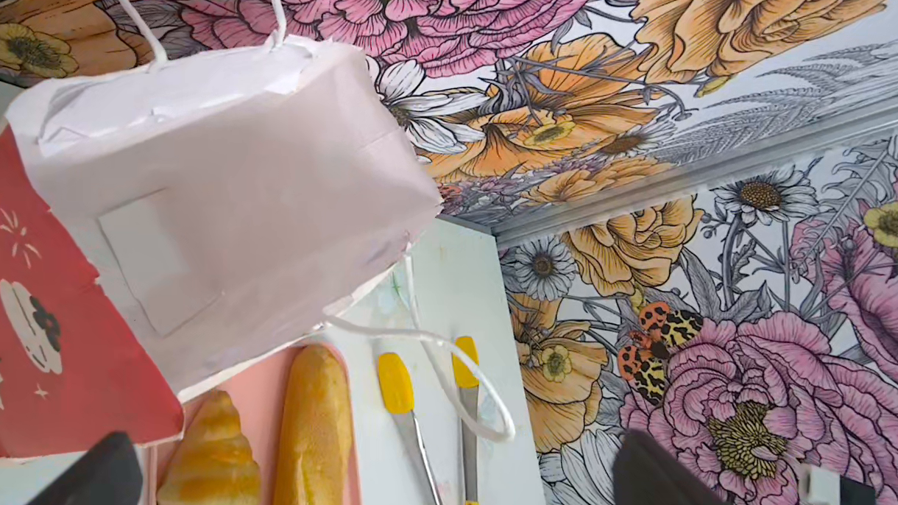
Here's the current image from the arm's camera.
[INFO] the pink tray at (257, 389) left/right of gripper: left
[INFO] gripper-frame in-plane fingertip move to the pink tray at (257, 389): left 11.7cm, down 28.9cm
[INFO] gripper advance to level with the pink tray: 27.3cm
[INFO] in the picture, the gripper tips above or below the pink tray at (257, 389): below
